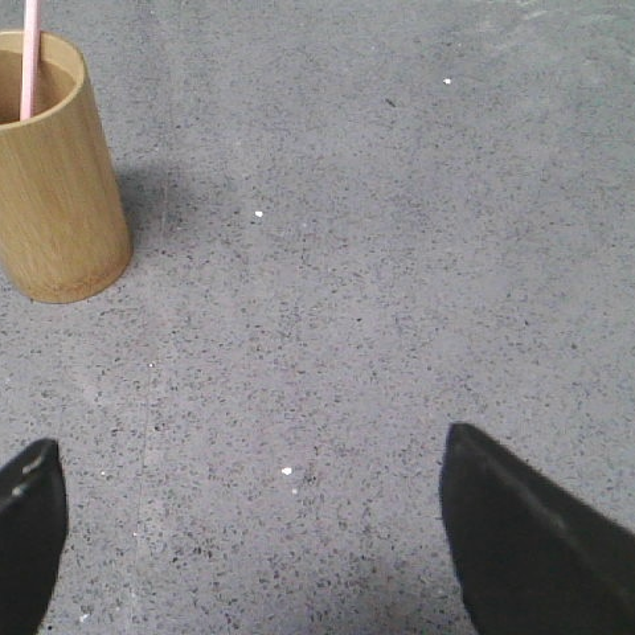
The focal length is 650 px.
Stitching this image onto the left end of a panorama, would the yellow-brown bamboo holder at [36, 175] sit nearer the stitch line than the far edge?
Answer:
No
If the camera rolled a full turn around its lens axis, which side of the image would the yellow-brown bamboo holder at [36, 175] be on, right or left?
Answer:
Left
